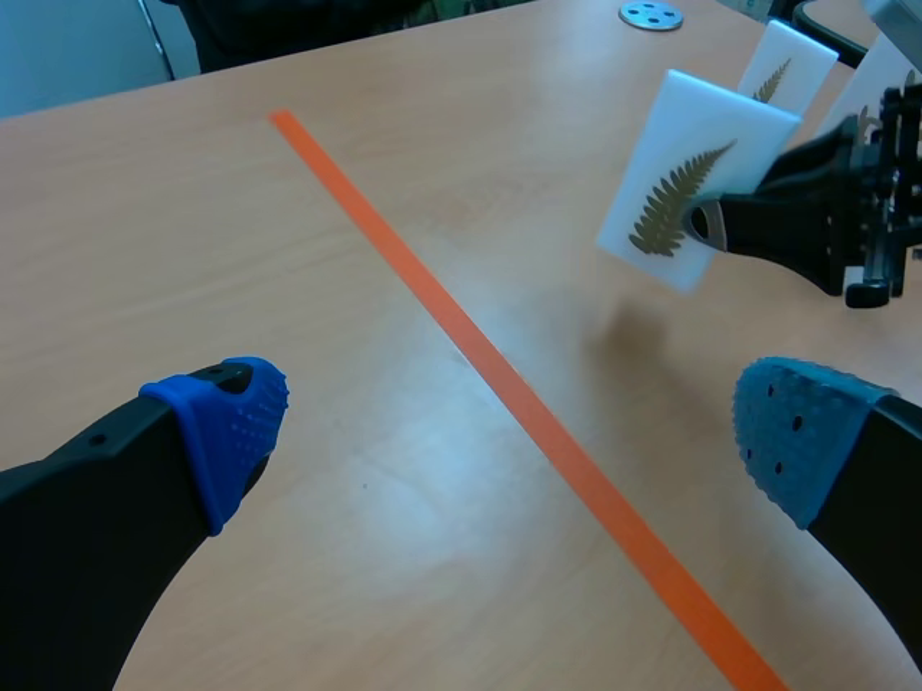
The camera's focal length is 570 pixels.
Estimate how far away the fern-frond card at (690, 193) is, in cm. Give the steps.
Actual size ≈ 10.1 cm
Edge pixels: (654, 275), (735, 93)
Size in pixels = √((735 − 654)² + (275 − 93)²) = 199 px
Depth = focal length × actual size / size in pixels = 570 × 10.1 / 199 = 28.9 cm
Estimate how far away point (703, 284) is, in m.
0.390
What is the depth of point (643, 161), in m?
0.285
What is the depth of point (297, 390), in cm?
31.9
